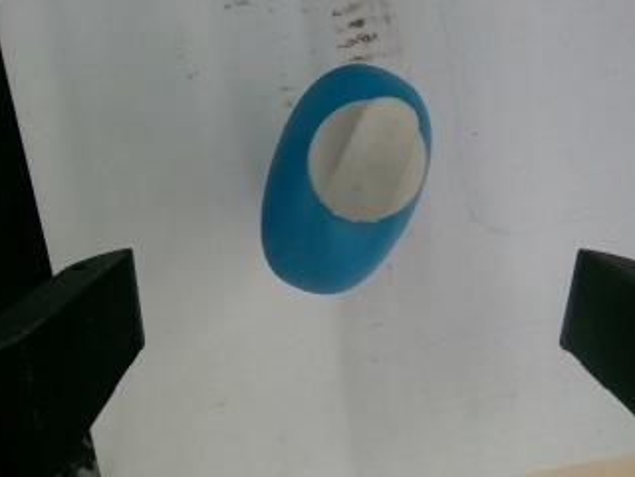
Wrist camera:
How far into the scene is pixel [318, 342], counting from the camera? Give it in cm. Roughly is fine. It's about 32 cm away.
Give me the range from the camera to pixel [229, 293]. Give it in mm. The camera is 309 mm from pixel [229, 293].
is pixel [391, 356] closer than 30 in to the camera Yes.
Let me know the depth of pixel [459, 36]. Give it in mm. 301 mm, roughly.
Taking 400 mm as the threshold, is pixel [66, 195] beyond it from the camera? No.
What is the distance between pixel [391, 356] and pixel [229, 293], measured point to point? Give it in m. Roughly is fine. It's about 0.13 m.
